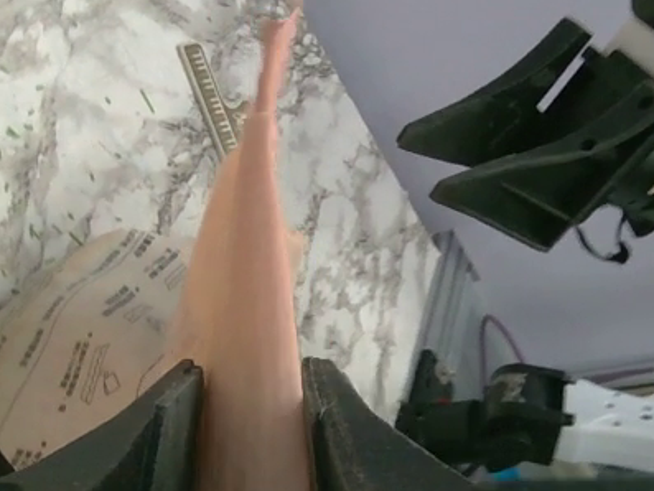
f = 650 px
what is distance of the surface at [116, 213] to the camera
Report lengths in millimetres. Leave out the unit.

408

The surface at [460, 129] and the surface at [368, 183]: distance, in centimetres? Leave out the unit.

32.7

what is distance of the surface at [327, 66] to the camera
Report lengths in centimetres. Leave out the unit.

71.5

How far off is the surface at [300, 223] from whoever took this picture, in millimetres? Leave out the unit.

588

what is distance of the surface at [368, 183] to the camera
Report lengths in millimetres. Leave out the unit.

726

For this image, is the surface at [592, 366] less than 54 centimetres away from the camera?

Nope

